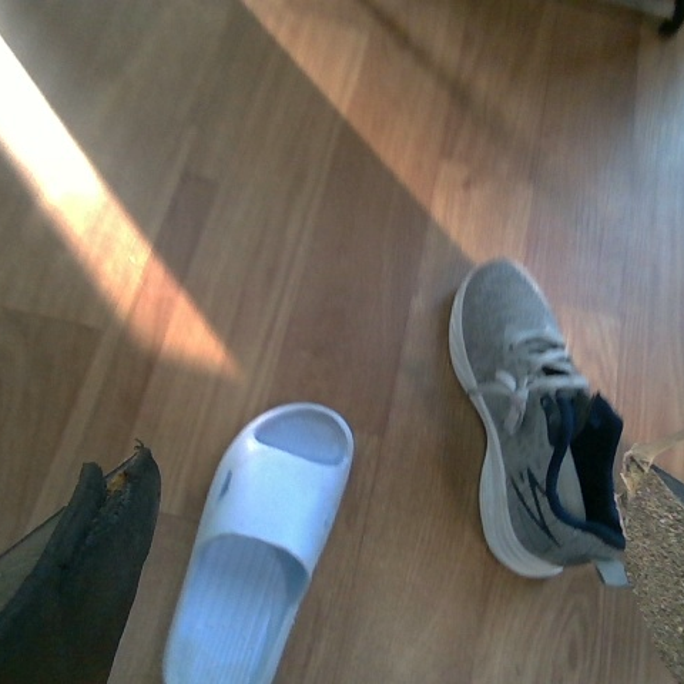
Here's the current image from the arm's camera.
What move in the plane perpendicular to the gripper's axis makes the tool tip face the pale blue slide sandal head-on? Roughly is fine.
7 cm left and 28 cm down
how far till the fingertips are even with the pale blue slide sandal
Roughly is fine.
about 23 cm
